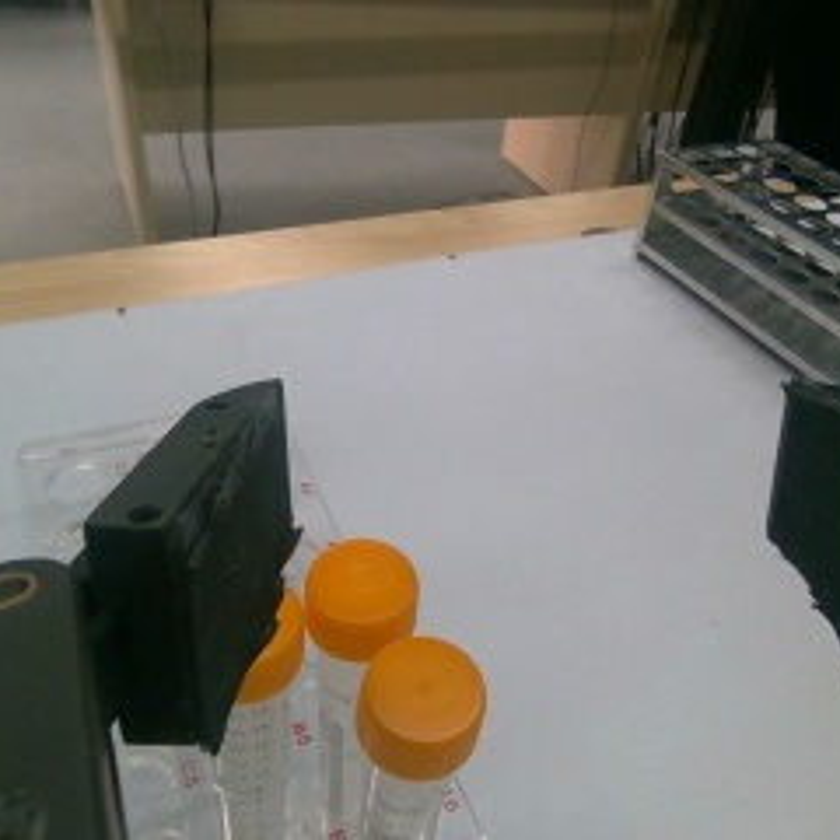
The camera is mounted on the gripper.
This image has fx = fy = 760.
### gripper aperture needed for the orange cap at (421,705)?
The width across the orange cap at (421,705) works out to 20 mm.

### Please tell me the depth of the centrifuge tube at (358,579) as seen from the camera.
Seen from the camera, the centrifuge tube at (358,579) lies at a depth of 138 mm.

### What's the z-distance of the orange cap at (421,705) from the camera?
From where the picture was taken, the orange cap at (421,705) is about 122 mm away.

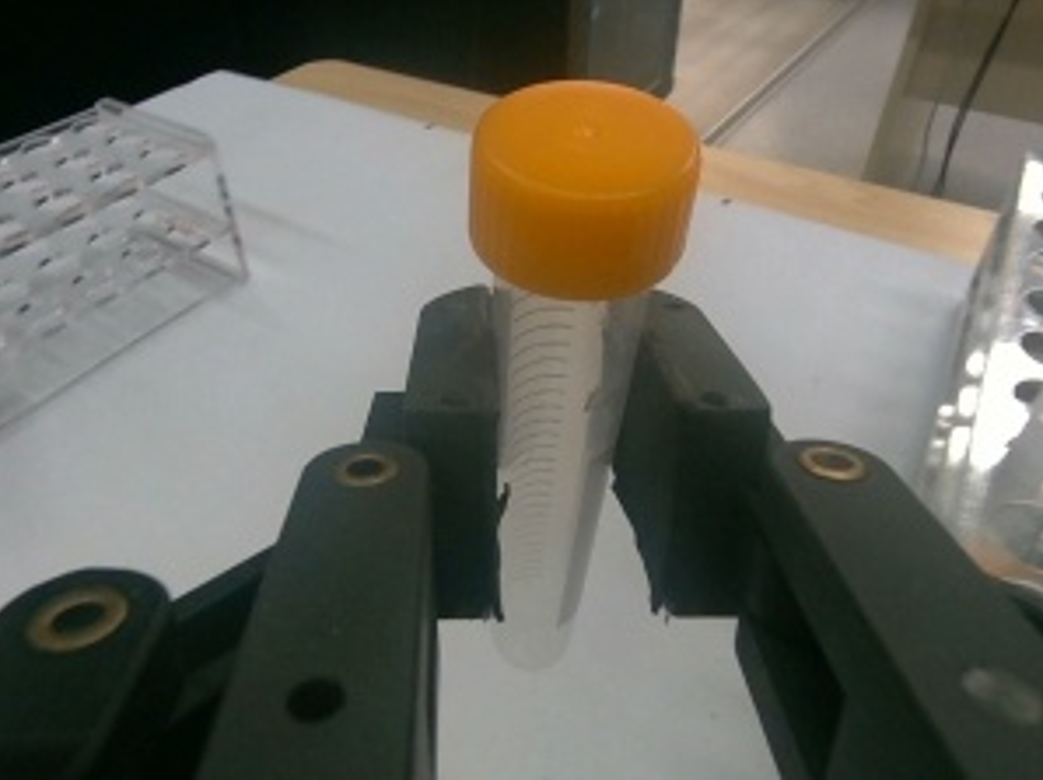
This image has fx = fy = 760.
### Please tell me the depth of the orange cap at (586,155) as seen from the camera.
Seen from the camera, the orange cap at (586,155) lies at a depth of 58 mm.

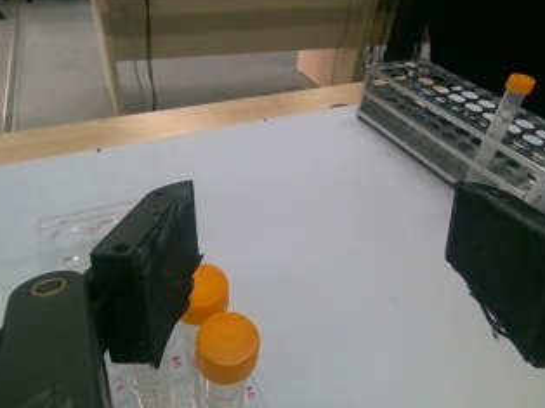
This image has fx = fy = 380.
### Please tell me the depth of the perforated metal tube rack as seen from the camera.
Seen from the camera, the perforated metal tube rack lies at a depth of 434 mm.

